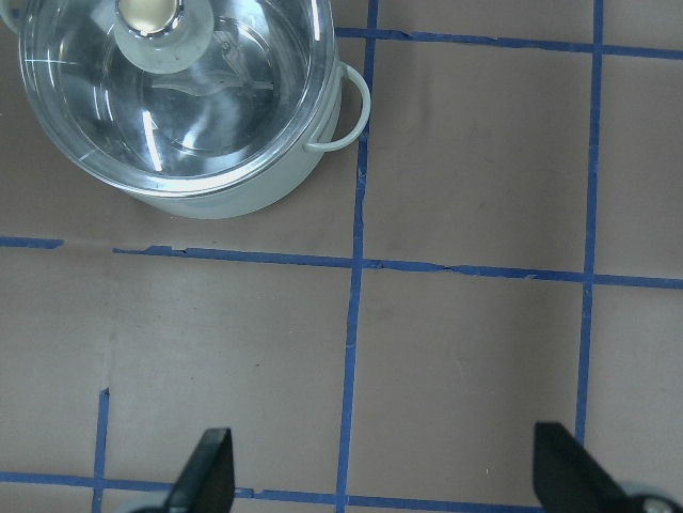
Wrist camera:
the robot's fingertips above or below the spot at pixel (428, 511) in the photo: above
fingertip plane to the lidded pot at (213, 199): 9.7 inches
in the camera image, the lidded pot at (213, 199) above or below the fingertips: above
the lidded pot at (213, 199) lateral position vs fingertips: 4.6 inches to the left
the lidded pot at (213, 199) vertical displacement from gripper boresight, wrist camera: 3.0 inches up
